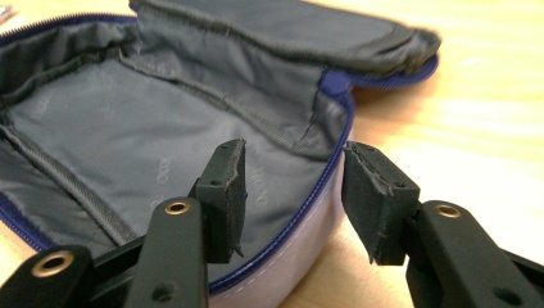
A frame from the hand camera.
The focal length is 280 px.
[request] When you look at this photo, can you tell me which of the two, the surface at (x=194, y=226) or the surface at (x=449, y=179), is positioned farther away from the camera that took it?
[reply] The surface at (x=449, y=179).
[request] Range to the surface at (x=96, y=180)? No need to be exact.
[reply] 160 mm.
[request] How far is the surface at (x=518, y=121) to the surface at (x=194, y=226)? No need to be exact.
[reply] 189 mm.
[request] camera to the surface at (x=366, y=273) distance pls
No need to be exact.
[reply] 125 mm.
[request] If I'm looking through this camera, how far away is the surface at (x=368, y=105)? No need to be exact.
[reply] 178 mm.
